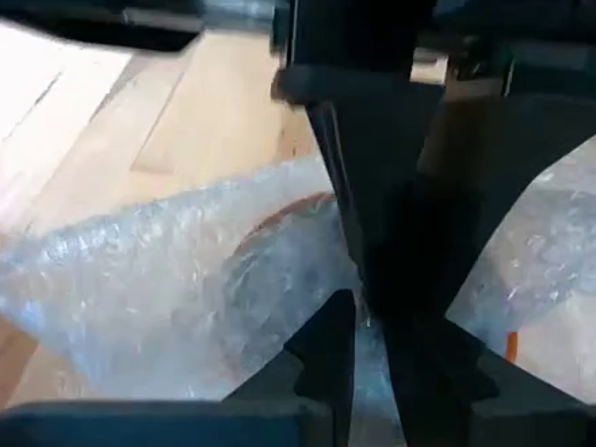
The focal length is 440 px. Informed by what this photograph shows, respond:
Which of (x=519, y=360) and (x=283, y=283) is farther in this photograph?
(x=519, y=360)

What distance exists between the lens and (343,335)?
79 mm

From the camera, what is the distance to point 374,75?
3.23 inches

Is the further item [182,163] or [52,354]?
[182,163]

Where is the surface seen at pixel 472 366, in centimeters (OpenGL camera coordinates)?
(2.7, -2.2, -6.5)

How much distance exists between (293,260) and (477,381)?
7.6 cm

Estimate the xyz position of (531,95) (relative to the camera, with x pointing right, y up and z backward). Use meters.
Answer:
(0.046, 0.025, -0.083)

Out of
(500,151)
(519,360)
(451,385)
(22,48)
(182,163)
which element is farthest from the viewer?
(22,48)

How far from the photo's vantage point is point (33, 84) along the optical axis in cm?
33.9

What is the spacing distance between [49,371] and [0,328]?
0.04 m

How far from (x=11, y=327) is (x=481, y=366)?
9.33 inches

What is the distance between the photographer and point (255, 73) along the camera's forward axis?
0.35 metres

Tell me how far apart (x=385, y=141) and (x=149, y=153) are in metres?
0.24

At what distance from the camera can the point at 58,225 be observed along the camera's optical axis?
0.865 feet

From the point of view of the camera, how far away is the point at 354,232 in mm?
103

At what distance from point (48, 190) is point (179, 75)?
13.2cm

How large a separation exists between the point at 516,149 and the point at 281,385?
0.228 ft

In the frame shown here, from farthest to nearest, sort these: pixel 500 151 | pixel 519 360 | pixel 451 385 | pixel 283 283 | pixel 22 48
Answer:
1. pixel 22 48
2. pixel 519 360
3. pixel 283 283
4. pixel 500 151
5. pixel 451 385

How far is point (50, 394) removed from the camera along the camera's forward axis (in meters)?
0.21

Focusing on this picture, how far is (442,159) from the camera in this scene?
0.10m

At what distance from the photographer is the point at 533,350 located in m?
0.22

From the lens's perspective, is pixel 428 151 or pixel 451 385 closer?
pixel 451 385

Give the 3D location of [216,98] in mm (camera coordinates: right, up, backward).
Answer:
(-60, 93, -333)
